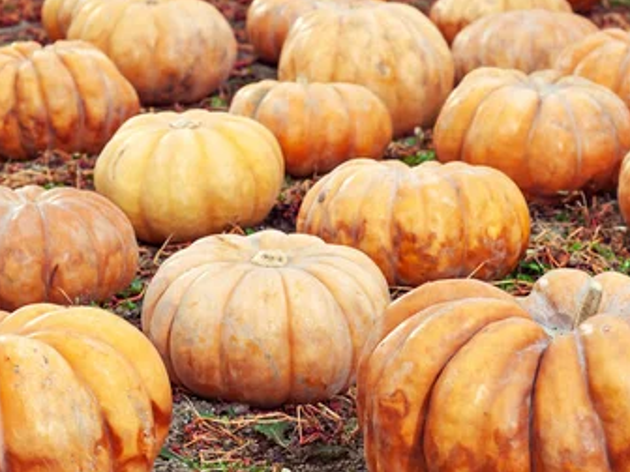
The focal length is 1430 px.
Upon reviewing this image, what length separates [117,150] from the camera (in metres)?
5.33

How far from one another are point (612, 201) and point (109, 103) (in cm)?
214

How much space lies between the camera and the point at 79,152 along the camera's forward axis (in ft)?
20.2

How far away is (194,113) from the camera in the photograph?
5.46 metres

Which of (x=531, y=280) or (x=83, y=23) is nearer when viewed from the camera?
(x=531, y=280)

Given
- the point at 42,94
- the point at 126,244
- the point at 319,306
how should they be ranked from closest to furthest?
the point at 319,306, the point at 126,244, the point at 42,94

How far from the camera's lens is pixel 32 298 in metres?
4.59

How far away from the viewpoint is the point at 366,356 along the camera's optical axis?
346 centimetres

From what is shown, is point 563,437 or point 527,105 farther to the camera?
point 527,105

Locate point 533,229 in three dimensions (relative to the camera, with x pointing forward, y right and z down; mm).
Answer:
(5423, 829, -25)

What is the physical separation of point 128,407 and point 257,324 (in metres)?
0.77

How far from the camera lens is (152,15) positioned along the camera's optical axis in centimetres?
688

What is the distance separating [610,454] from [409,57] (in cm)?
364

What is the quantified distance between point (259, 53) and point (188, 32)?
2.67ft

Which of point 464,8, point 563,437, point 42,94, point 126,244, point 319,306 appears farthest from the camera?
point 464,8

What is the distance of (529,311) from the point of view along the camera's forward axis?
3395 mm

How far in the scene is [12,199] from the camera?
4.75m

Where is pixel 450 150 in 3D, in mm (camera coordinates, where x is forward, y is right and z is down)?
(5726, 544, -342)

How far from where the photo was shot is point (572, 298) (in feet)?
11.1

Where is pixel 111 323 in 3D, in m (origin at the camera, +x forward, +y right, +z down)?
(3.50, -0.50, 0.21)

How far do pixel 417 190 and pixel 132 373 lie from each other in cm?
175

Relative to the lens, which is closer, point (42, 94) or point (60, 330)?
point (60, 330)

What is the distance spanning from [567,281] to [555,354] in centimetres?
36
